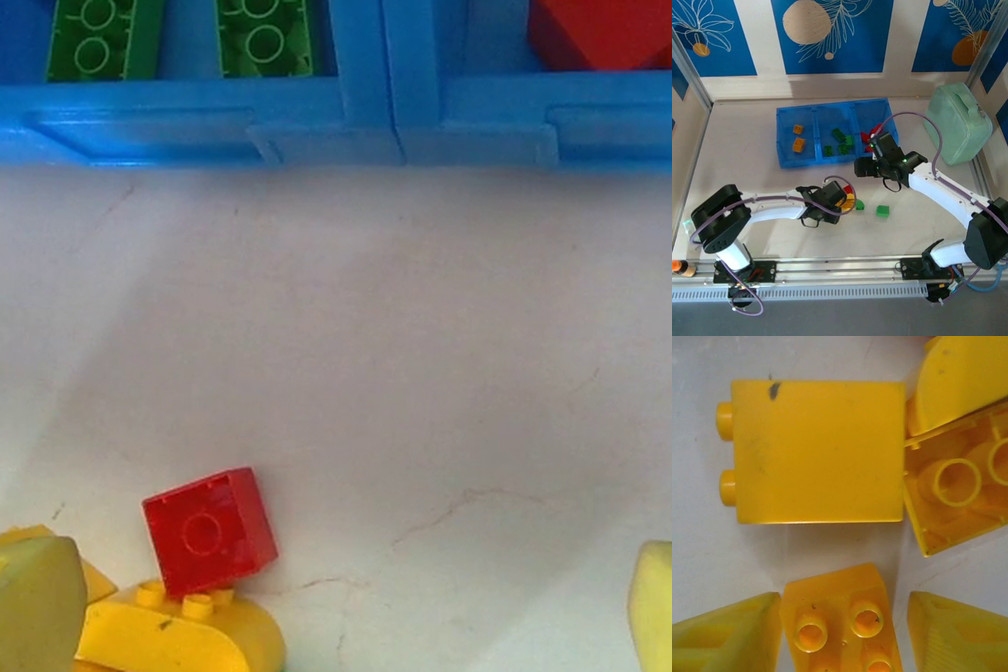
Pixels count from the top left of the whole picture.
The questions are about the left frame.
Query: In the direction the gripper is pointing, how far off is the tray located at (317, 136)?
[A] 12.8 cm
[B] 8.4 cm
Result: A
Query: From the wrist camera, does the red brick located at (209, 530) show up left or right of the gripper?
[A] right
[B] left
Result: B
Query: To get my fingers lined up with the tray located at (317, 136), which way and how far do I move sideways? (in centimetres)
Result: left 1.1 cm
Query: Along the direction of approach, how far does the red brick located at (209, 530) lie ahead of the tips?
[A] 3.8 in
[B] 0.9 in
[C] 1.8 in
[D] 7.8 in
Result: A
